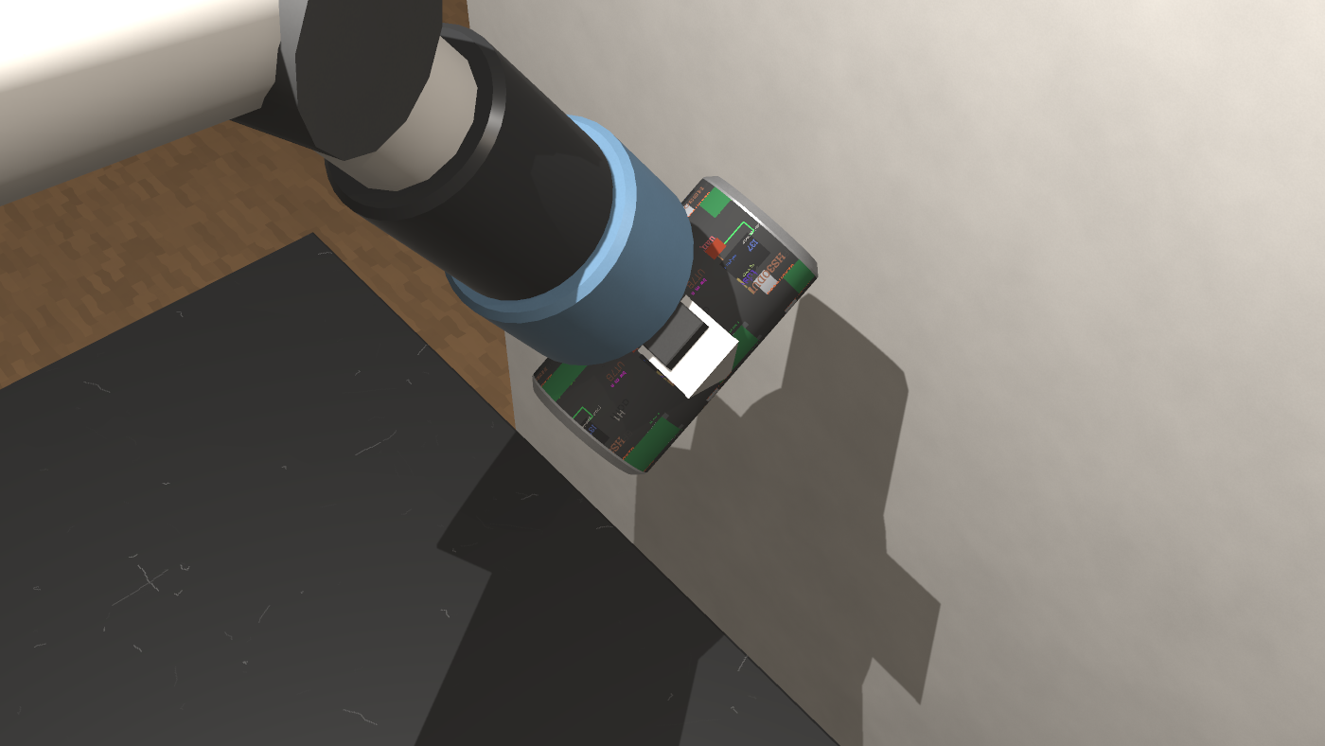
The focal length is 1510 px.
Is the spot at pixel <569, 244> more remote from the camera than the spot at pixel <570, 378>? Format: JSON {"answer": false}
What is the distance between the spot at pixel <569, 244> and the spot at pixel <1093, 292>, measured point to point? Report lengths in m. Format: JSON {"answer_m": 0.242}
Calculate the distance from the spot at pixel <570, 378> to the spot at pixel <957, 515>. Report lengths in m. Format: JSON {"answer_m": 0.264}
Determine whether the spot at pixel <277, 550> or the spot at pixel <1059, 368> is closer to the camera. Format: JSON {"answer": "spot at pixel <1059, 368>"}
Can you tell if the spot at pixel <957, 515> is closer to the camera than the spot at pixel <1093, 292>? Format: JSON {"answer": false}
